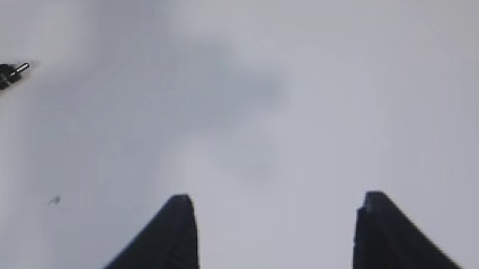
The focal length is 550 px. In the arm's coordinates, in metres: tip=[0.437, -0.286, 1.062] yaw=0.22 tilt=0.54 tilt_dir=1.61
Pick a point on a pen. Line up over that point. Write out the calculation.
Pen: at (5, 74)
Going straight down, the gripper lands at: (226, 171)
Offset right in the image: about -0.151 m
Offset up in the image: about 0.069 m
Image right, in the arm's axes = (cos(yaw), sin(yaw)) = (cos(0.22), sin(0.22)) = (0.976, 0.218)
Image up, in the arm's axes = (-sin(yaw), cos(yaw)) = (-0.218, 0.976)
Move = offset right * image right + offset up * image up = -0.151 * (0.976, 0.218) + 0.069 * (-0.218, 0.976) = (-0.162, 0.034) m
Target = tip + move = (0.437, -0.286) + (-0.162, 0.034) = (0.275, -0.252) m
Distance to move = sqrt((-0.162)^2 + 0.034^2) = 0.166 m
Lined up before the move (within 0.02 m)? 0.166 >= 0.02, so no
